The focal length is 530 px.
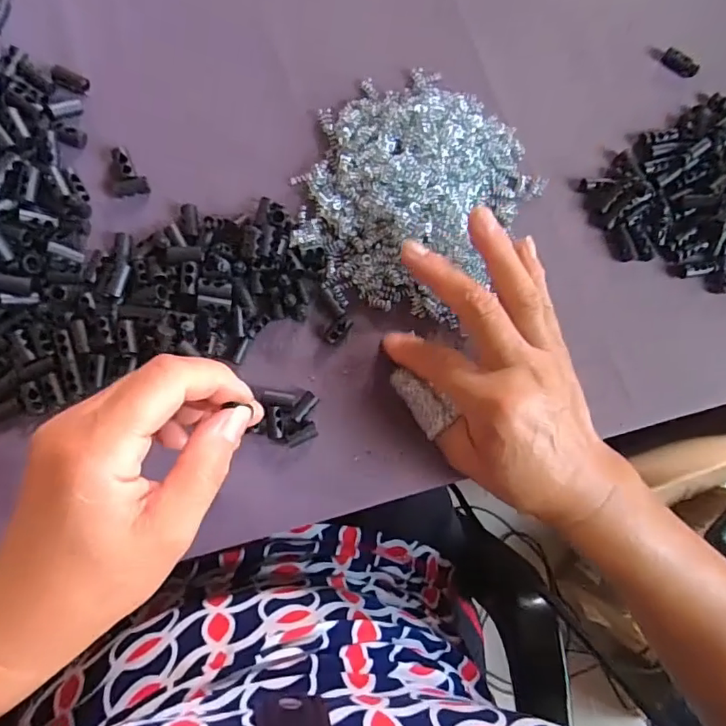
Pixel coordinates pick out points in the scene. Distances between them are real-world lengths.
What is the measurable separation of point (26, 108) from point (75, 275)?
0.093 m

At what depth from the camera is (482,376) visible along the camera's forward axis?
10.19 inches

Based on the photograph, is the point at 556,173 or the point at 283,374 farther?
the point at 556,173

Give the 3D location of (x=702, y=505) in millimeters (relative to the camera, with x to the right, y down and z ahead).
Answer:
(491, 206, 762)

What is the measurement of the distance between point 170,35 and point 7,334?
200 millimetres

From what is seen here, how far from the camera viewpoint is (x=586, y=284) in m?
0.344

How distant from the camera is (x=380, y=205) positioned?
0.979 ft

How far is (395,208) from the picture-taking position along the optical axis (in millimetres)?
298

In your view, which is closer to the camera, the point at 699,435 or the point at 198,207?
the point at 198,207

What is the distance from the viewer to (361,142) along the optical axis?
30.9 cm

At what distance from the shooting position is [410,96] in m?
0.318

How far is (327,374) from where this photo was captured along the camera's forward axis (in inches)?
12.11

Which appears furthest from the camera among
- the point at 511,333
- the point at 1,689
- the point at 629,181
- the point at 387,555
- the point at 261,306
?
the point at 387,555

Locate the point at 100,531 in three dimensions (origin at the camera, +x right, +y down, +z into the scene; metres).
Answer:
(-0.092, 0.059, 0.185)

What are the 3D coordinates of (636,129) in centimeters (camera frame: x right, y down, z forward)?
(18.4, -15.6, 35.4)

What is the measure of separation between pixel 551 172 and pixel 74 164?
11.28 inches

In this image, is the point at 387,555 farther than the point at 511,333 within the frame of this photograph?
Yes

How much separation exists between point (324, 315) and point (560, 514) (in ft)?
0.553

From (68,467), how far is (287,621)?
6.41 inches

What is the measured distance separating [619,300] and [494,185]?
11.1 centimetres

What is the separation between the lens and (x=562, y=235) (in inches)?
13.57

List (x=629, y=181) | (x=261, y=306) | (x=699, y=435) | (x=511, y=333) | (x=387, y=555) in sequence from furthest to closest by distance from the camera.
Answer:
(x=699, y=435) > (x=387, y=555) > (x=629, y=181) > (x=261, y=306) > (x=511, y=333)

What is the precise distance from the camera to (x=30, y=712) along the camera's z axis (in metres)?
0.270
